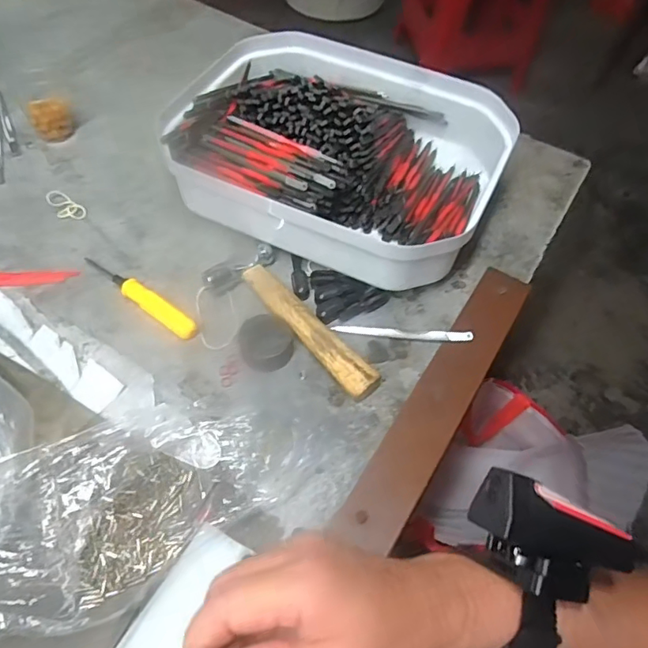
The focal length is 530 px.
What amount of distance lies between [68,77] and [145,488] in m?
0.465

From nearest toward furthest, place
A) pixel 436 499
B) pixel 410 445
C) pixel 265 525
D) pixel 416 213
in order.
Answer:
pixel 265 525, pixel 410 445, pixel 416 213, pixel 436 499

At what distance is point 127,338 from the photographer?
0.397 m

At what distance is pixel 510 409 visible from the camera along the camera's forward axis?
88.4 cm

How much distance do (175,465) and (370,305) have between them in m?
0.188

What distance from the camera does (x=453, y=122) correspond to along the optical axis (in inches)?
19.33

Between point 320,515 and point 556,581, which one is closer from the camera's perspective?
point 556,581

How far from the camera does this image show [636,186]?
179.5 centimetres

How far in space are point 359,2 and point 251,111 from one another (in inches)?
73.64

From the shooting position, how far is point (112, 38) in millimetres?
597

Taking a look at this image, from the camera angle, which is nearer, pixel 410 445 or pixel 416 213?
pixel 410 445

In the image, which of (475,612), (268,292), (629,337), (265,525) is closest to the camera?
(475,612)

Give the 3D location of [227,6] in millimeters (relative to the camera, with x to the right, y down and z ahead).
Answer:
(-367, -1213, 2012)

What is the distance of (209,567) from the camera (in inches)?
11.91

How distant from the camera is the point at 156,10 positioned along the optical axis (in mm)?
624

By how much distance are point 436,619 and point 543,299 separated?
115.0cm

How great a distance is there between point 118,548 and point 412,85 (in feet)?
1.469

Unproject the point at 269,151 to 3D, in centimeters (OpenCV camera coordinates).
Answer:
(-4.5, -14.2, 43.1)

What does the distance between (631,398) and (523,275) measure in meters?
0.891

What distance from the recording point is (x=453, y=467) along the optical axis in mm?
932

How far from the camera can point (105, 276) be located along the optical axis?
42.3cm

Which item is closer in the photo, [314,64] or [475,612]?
[475,612]

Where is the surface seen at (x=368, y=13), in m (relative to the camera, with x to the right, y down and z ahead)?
(0.174, -1.209, 2.052)
